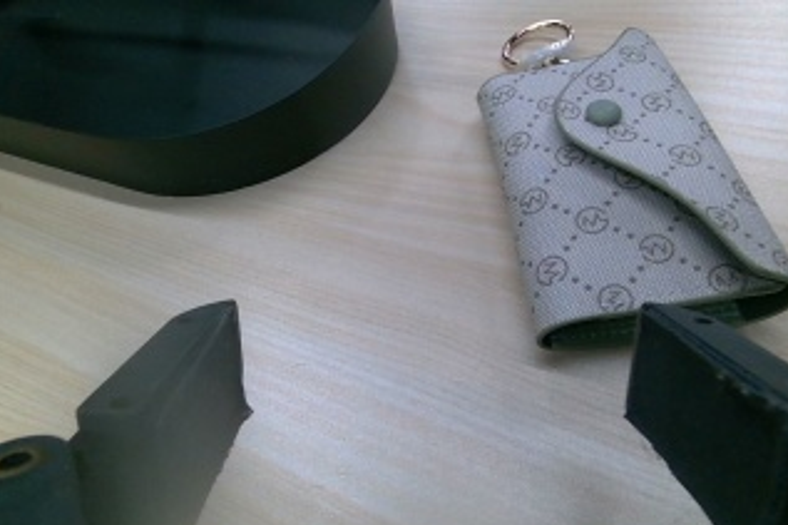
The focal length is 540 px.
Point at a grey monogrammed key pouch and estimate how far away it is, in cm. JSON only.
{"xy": [645, 230], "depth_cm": 14.3}
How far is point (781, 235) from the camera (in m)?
0.160
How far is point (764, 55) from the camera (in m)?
0.200
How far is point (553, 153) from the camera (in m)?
0.162
